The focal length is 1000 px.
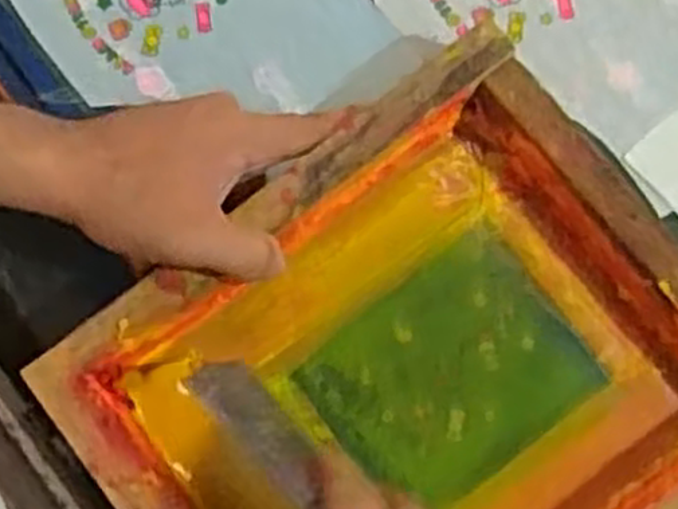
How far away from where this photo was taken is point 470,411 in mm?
499

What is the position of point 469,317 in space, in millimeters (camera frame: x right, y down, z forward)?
(67, 32, 512)

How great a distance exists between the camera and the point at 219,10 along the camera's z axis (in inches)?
21.73

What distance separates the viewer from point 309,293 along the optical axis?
1.691 feet

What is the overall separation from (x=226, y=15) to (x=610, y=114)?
215 millimetres

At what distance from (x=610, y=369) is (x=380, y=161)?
158 mm

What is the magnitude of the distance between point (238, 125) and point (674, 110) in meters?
0.24

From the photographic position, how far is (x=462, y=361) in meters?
0.51

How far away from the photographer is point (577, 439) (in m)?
0.50

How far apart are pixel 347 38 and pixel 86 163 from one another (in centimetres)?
17.1

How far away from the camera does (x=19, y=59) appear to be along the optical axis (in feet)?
1.81

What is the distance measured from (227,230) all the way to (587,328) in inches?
7.62

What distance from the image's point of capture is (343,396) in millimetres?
503

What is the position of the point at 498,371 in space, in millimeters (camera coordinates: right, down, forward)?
(81, 59, 505)

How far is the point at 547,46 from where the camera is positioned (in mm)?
549

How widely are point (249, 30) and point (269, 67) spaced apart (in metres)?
0.02

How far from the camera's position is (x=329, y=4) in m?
0.55

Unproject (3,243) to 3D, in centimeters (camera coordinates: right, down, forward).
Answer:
(-17.0, -0.5, 50.9)
